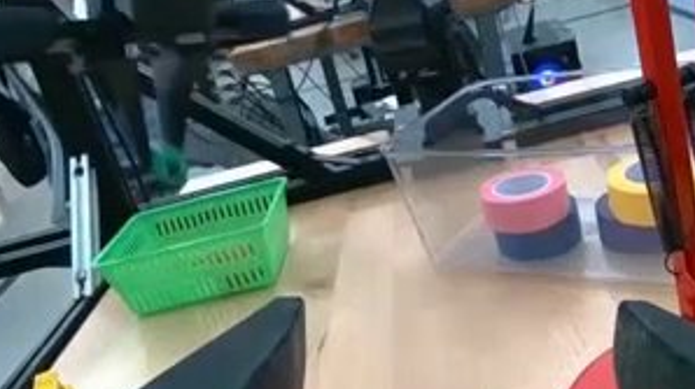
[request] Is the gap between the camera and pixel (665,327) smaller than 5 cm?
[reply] No.
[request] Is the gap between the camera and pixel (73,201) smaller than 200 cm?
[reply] Yes.
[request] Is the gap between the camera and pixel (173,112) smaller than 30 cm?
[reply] No.
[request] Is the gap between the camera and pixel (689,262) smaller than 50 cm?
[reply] Yes.
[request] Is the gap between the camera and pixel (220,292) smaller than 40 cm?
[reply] No.
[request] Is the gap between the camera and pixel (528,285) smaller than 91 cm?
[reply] Yes.
